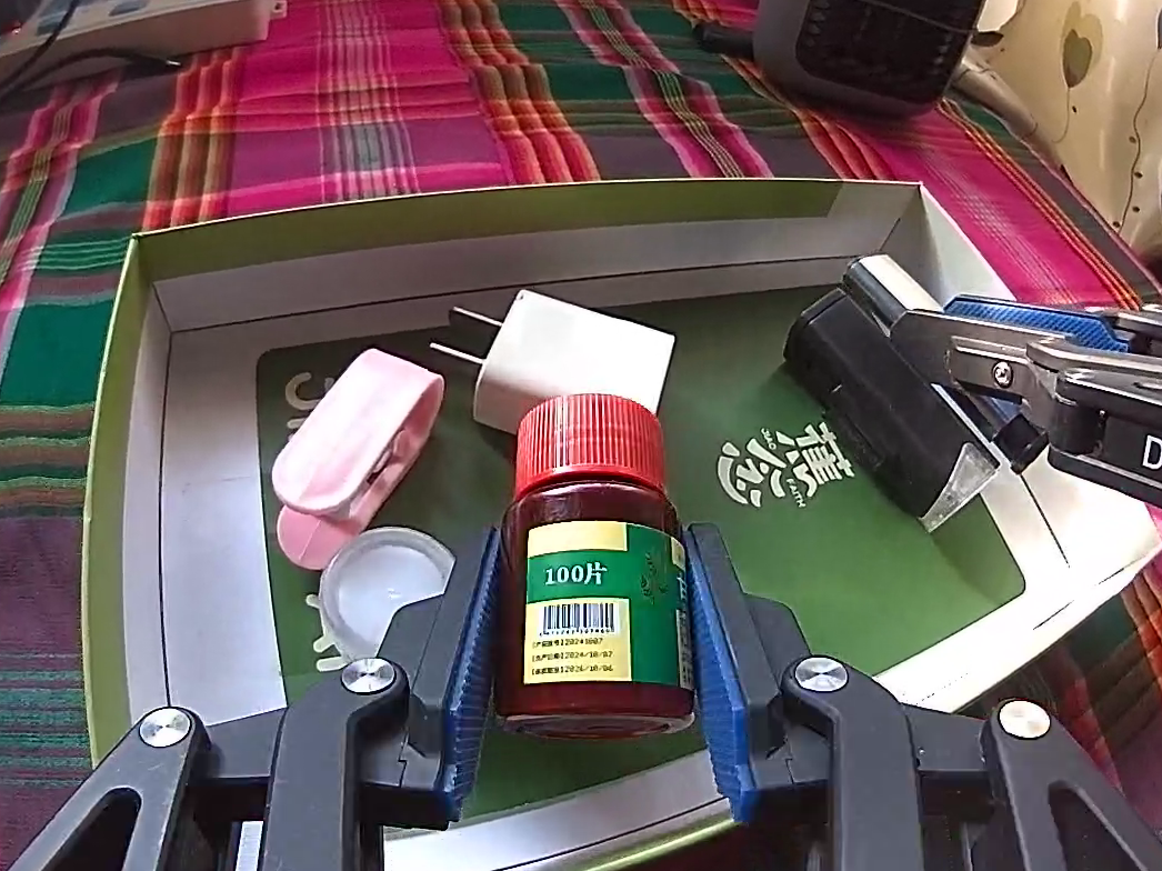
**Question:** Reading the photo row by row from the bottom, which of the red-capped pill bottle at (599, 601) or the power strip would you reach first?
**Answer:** The red-capped pill bottle.

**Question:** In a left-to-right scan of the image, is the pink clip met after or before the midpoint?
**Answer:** Before.

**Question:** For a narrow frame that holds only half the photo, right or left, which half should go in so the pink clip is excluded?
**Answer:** Right.

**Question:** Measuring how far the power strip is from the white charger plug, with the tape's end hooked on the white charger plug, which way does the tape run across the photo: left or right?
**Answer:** Left.

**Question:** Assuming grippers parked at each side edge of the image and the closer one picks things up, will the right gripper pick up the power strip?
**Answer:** No.

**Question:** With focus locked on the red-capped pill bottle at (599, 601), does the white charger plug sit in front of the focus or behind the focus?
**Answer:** Behind the focus.

